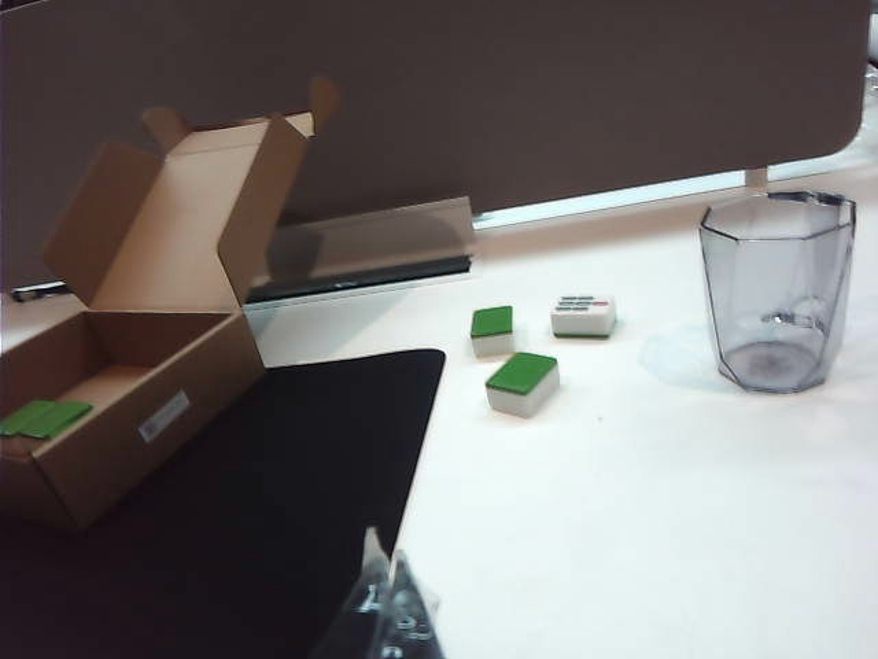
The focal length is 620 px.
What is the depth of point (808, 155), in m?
0.69
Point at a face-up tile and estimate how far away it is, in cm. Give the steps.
Pixel: (583, 315)
Opposite edges: (550, 317), (615, 317)
Apparent size = 615 - 550 = 65 px
Actual size ≈ 4.8 cm
Distance = focal length · actual size / apparent size = 620 · 4.8 / 65 = 45.8 cm
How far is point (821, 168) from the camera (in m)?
0.71
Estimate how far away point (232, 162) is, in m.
0.62
